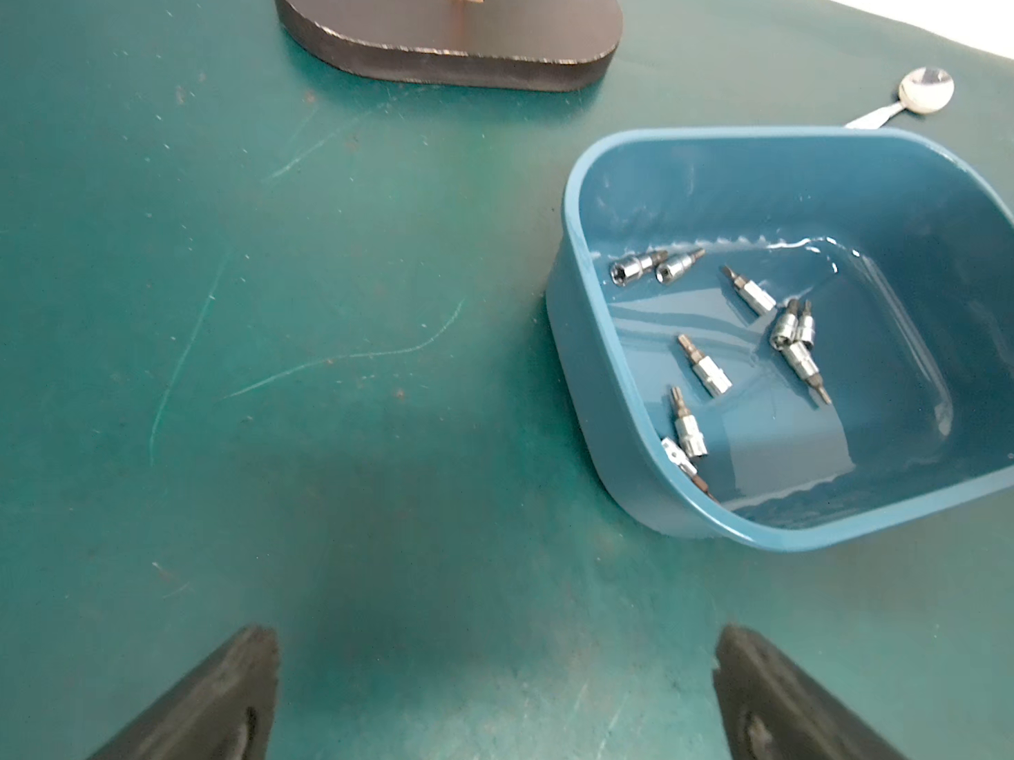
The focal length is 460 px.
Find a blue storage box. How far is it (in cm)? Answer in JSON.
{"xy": [959, 349], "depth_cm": 24.5}
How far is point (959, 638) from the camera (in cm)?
21.0
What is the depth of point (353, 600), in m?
0.17
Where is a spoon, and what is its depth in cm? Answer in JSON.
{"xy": [927, 88], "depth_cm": 36.9}
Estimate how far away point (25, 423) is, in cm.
16.7
